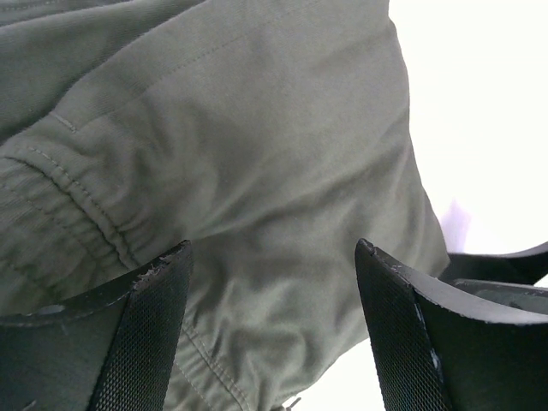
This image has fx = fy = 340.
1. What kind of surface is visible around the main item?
It is on a plain, bright white surface.
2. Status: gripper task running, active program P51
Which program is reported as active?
P51
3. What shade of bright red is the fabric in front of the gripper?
It isn't red; it's grayish green.
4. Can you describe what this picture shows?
Two dark gripper fingers are positioned over a grayish-green piece of stitched fabric, which looks like a garment, on a white surface.
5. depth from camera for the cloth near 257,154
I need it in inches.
6.9 inches
